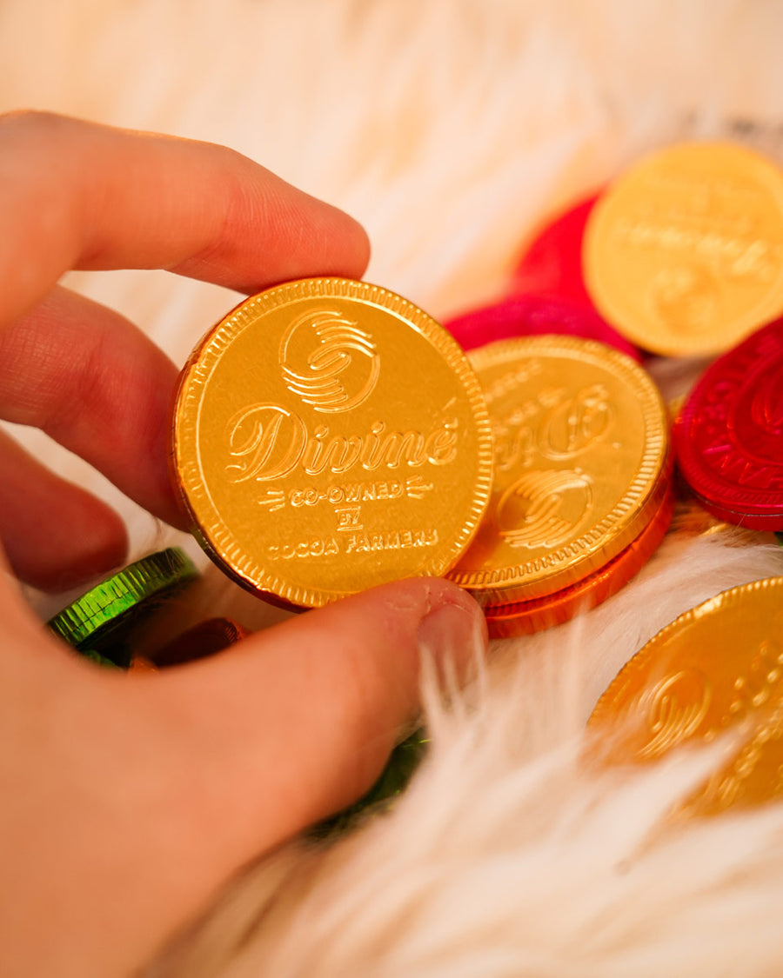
| sensor-to-yellow foil coin near (331, 443) distance | 17 cm |
| foreground pick, the coin in background near (563, 466) vs point (479, 73) | the coin in background near (563, 466) |
| direct distance the green foil coin near (120, 603)–the yellow foil coin near (331, 443) | 3 cm |
| the green foil coin near (120, 603) range from camera | 17 cm |
| point (638, 695) depth | 16 cm |
| straight-line distance point (638, 695) to the coin in background near (563, 466) | 4 cm |
